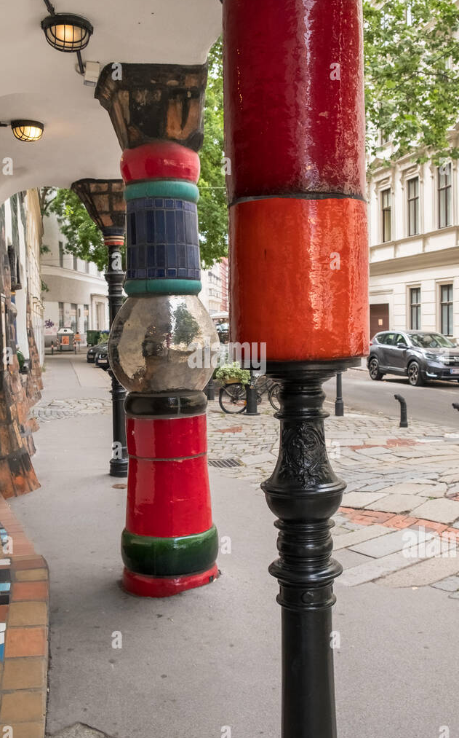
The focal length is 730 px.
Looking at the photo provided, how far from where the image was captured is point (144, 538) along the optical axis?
4.40m

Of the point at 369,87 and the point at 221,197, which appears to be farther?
the point at 221,197

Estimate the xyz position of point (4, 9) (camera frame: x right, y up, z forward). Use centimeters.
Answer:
(-119, 189, 389)

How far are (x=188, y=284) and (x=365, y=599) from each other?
2169 millimetres

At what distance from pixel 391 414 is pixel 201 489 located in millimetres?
9610

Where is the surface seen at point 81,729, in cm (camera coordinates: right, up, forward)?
(-61, -149, 297)

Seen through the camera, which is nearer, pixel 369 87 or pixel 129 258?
pixel 129 258

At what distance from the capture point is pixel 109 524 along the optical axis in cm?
594

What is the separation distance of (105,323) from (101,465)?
159 ft

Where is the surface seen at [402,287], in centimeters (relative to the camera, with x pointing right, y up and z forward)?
(661, 310, 2789)

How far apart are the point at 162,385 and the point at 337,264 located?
275 centimetres

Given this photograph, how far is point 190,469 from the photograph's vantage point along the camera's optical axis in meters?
4.49

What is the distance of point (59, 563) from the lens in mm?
4982

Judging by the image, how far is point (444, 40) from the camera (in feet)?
46.7

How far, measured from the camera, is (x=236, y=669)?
3.43 meters

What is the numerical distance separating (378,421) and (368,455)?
11.4 feet

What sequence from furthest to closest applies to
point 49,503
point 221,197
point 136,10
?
point 221,197 → point 49,503 → point 136,10

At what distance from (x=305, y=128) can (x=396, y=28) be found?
13872 mm

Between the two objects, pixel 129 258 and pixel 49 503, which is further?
pixel 49 503

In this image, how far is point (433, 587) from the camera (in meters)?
4.51

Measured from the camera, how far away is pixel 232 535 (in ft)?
18.7

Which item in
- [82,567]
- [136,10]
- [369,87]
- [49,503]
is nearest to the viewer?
[136,10]

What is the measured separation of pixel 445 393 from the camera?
17431mm
